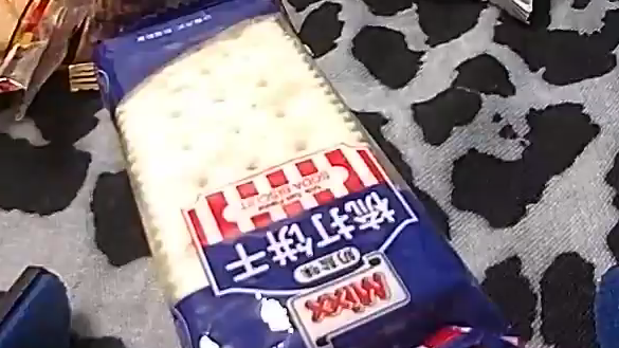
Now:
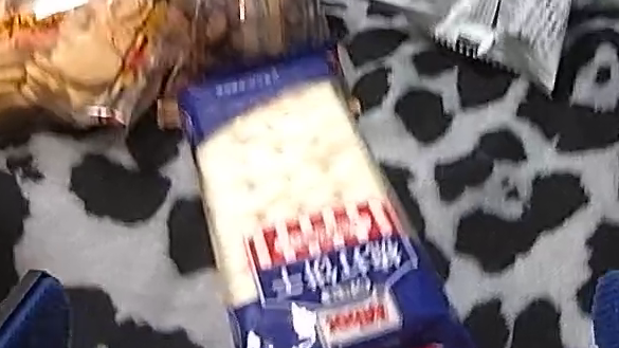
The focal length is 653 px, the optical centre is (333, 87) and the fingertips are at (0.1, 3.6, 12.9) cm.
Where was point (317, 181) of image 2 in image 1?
[271, 129]
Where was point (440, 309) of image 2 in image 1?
[456, 275]
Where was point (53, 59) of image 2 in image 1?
out of view
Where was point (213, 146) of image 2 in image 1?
[136, 102]
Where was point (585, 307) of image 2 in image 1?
out of view
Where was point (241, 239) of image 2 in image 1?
[180, 211]
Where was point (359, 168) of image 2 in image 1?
[322, 109]
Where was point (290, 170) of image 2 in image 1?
[235, 121]
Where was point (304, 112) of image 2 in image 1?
[246, 52]
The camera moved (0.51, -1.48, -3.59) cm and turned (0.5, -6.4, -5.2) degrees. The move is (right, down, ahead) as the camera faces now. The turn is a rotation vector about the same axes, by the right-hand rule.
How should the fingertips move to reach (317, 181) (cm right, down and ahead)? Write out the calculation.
Same point in image 1: (271, 129)
Lens distortion: small
Corrected for the turn = (271, 129) rotated by (-0.5, 6.4, 5.2) degrees = (340, 132)
Shift in y = 132 - 181 = -49 px
Pixels from centre = 132 - 87 = 45 px
Depth = (focal length · move down - pixels from centre · move ahead) / shift = (653 · (-1.48) - 45 · (-3.59)) / (-49) = (-966.44 - (-161.55)) / (-49) = -804.89 / (-49) = 16.4 cm
Right of the camera = (x - centre x) · depth / focal length = (317 - 333) · 16.4 / 653 = -0.4 cm
Down from the camera = (y - centre y) · depth / focal length = (181 - 87) · 16.4 / 653 = 2.4 cm
Offset = (right, down, depth) - fingertips = (-0.4, 2.4, 16.4) - (0.1, 3.6, 12.9) = (-0.5, -1.2, 3.5) cm
Between the fingers? no
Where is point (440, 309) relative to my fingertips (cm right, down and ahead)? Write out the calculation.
Same point in image 1: (456, 275)
Lens distortion: noticeable, but triangulation still works here
Corrected for the turn = (456, 275) rotated by (-0.5, 6.4, 5.2) degrees = (515, 300)
Shift in x = 515 - 440 = 75 px
Pixels from centre = 515 - 333 = 182 px
Depth = (focal length · move right - pixels from centre · move ahead) / shift = (653 · 0.51 - 182 · (-3.59)) / 75 = (333.03 - (-653.38)) / 75 = 986.41 / 75 = 13.2 cm
Right of the camera ≈ 2.3 cm
Down from the camera ≈ 4.7 cm
Offset = (right, down, depth) - fingertips = (2.3, 4.7, 13.2) - (0.1, 3.6, 12.9) = (2.2, 1.1, 0.3) cm
Between the fingers? maybe
